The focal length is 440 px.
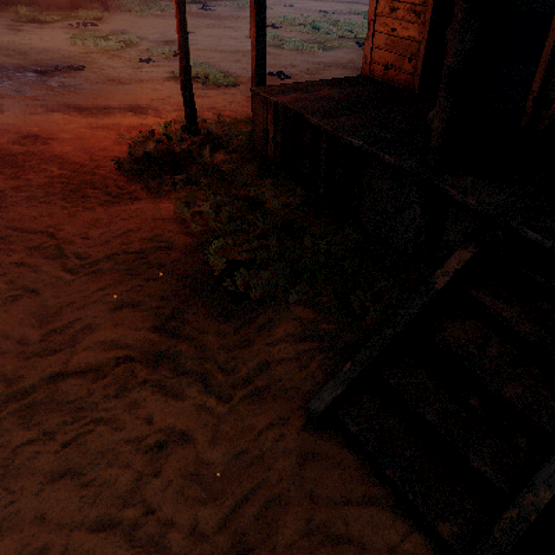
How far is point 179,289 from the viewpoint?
401 cm

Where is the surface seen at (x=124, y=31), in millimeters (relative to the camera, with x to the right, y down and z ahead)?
(-4632, -7585, 13563)

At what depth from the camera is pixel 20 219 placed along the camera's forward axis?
4918mm

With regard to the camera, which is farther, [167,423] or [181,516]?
[167,423]

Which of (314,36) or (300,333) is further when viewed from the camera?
(314,36)

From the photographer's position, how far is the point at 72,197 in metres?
5.27

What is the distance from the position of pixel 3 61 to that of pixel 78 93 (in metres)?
3.09

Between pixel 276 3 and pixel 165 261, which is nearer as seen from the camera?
pixel 165 261

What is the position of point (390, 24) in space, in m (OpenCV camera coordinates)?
(1.57, -3.52, 5.70)

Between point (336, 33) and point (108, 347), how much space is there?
1528 cm

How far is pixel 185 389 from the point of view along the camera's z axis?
125 inches

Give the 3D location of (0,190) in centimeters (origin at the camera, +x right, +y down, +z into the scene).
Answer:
(-309, -102, 539)

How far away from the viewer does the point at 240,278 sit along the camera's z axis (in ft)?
13.3

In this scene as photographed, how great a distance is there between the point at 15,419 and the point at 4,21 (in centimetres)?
1502

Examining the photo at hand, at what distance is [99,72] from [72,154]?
4504 mm

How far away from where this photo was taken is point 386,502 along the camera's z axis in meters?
2.57

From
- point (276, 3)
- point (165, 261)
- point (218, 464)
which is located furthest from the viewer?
point (276, 3)

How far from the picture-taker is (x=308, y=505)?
2561mm

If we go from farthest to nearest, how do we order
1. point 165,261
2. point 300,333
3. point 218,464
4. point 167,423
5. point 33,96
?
point 33,96, point 165,261, point 300,333, point 167,423, point 218,464

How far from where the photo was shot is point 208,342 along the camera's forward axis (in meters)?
3.54

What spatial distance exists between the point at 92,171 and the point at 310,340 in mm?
3928

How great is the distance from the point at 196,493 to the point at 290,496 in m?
0.52

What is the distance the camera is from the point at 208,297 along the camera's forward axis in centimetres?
394
